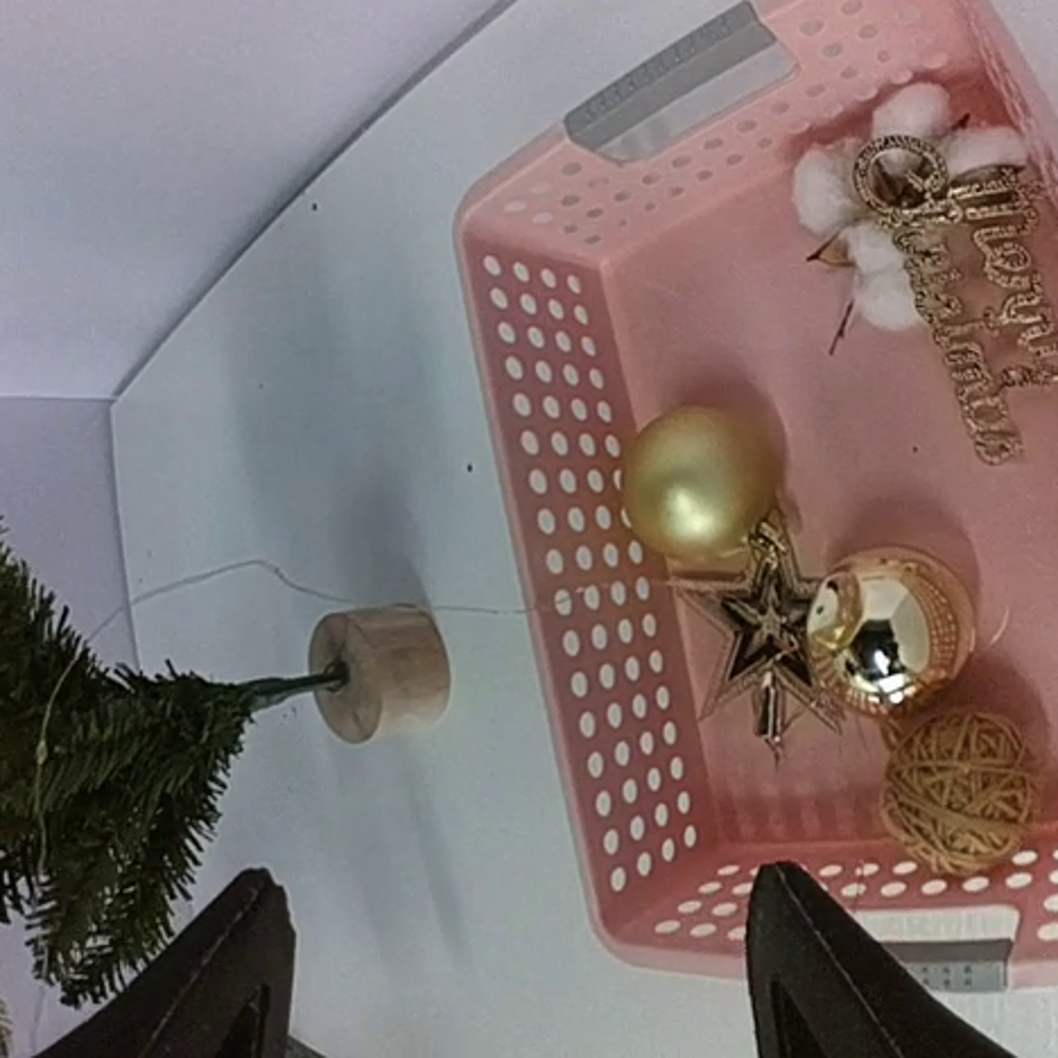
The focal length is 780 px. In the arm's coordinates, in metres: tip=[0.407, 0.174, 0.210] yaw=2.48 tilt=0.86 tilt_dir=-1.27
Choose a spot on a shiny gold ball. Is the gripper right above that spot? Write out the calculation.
Shiny gold ball: at (699, 471)
Spot straight below the gripper: (900, 674)
Offset right in the picture ≈ -0.072 m
Offset up in the picture ≈ 0.065 m
Picture right, in the arm's axes = (cos(yaw), sin(yaw)) = (cos(2.48), sin(2.48)) = (-0.789, 0.614)
Picture up, in the arm's axes = (-sin(yaw), cos(yaw)) = (-0.614, -0.789)
Move = offset right × picture right + offset up × picture up = -0.072 × (-0.789, 0.614) + 0.065 × (-0.614, -0.789) = (0.017, -0.095) m
Goal = tip + move = (0.407, 0.174) + (0.017, -0.095) = (0.424, 0.079) m
Distance to move = √(0.017² + (-0.095)²) = 0.097 m
Lined up (within 0.02 m)? 0.097 ≥ 0.02, so no
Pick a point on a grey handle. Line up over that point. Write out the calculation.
Grey handle: at (733, 57)
Spot straight below the gripper: (900, 674)
Offset right in the picture ≈ -0.032 m
Offset up in the picture ≈ 0.196 m
Picture right, in the arm's axes = (cos(yaw), sin(yaw)) = (cos(2.48), sin(2.48)) = (-0.789, 0.614)
Picture up, in the arm's axes = (-sin(yaw), cos(yaw)) = (-0.614, -0.789)
Move = offset right × picture right + offset up × picture up = -0.032 × (-0.789, 0.614) + 0.196 × (-0.614, -0.789) = (-0.095, -0.174) m
Goal = tip + move = (0.407, 0.174) + (-0.095, -0.174) = (0.312, 0.000) m
Distance to move = √((-0.095)² + (-0.174)²) = 0.198 m
Lined up before moving (within 0.02 m)? 0.198 ≥ 0.02, so no
